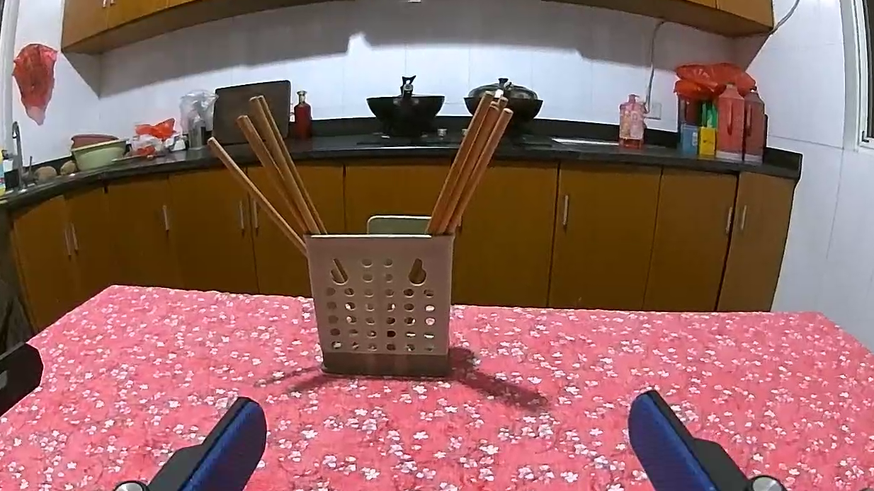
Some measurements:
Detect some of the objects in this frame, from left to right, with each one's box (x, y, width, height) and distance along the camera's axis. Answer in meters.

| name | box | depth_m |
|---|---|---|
| wooden cabinet | [452, 163, 105, 144] | 1.591 |
| wooden cabinet | [549, 166, 111, 144] | 1.563 |
| wooden cabinet | [644, 171, 93, 140] | 1.539 |
| wooden cabinet | [717, 173, 78, 138] | 1.561 |

